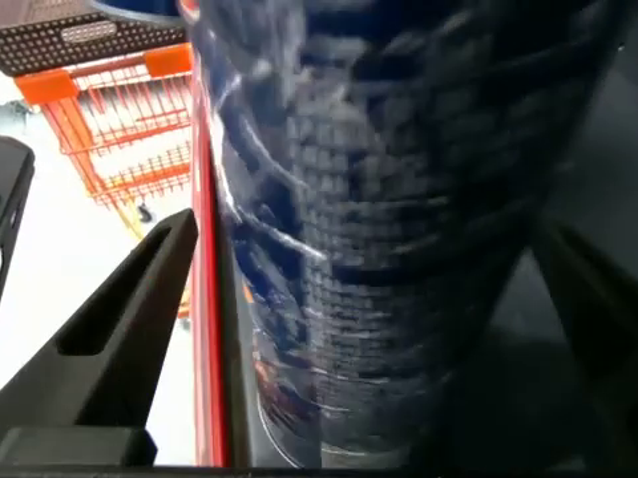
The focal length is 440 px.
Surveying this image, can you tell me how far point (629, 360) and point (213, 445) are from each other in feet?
0.496

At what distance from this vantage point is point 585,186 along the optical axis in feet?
0.844

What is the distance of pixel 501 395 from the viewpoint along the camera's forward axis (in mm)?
183

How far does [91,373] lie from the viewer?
0.241ft

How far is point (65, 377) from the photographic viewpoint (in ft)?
0.238

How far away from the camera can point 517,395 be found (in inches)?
7.16

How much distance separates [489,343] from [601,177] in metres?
0.140

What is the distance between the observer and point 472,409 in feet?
0.591

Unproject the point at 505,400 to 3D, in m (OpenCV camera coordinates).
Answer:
(0.079, 0.068, 0.181)

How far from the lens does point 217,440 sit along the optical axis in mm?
177

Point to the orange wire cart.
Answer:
(124,120)

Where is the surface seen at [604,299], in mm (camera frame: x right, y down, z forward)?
(58, 12, 87)

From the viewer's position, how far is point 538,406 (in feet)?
0.582
